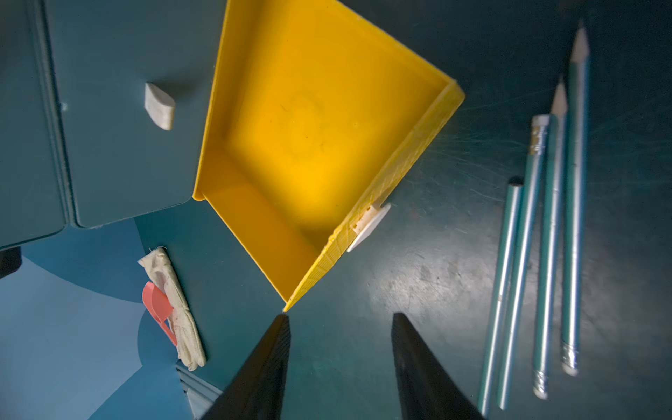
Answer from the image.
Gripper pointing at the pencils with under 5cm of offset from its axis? no
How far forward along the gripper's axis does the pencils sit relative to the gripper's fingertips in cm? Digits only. 5.3
